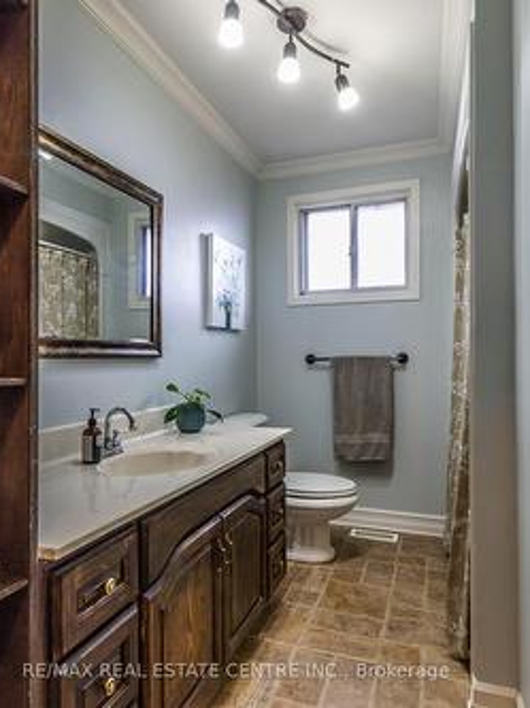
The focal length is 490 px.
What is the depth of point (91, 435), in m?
1.742
